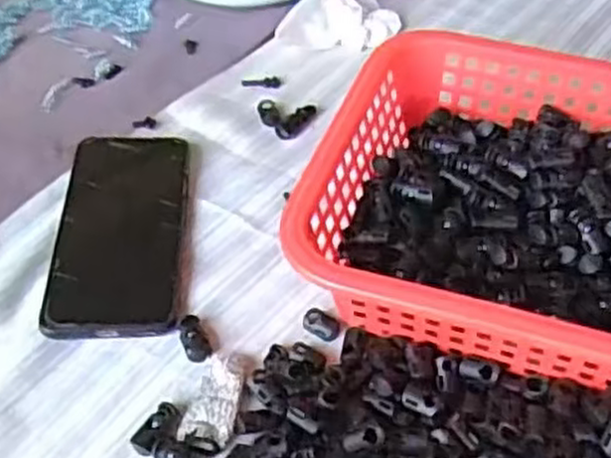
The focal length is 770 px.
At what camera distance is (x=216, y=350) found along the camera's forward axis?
1.395 feet

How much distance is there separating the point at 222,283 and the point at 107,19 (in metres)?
0.304

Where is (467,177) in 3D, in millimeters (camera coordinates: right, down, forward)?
(92, -29, 431)

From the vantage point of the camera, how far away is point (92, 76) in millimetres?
598

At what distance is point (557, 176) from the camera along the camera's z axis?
422 mm

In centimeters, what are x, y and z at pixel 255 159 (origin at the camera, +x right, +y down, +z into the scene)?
(-3.4, -4.7, 52.6)

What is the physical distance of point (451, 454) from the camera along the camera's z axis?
1.197 feet

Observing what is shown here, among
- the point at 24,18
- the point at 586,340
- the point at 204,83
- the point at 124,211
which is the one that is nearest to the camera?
the point at 586,340

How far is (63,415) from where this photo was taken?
40.8cm

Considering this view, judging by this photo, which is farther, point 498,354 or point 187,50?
point 187,50

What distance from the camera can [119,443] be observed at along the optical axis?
39.3 centimetres

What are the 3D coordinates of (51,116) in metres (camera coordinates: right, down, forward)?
(-0.184, -0.081, 0.565)

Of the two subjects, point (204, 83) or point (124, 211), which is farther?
point (204, 83)

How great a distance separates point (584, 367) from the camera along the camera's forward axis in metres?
0.367

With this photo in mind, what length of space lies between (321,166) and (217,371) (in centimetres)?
12.3

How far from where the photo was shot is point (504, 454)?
1.217ft

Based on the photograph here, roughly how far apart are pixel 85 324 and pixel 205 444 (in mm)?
106

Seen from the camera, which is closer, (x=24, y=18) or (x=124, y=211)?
(x=124, y=211)

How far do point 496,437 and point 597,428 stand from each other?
48 millimetres

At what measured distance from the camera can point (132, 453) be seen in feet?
1.275

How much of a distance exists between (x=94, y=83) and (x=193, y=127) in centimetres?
9.7

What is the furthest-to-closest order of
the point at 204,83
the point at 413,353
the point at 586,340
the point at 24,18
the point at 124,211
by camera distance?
the point at 24,18 → the point at 204,83 → the point at 124,211 → the point at 413,353 → the point at 586,340

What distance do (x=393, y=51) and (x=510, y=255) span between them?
0.157 metres
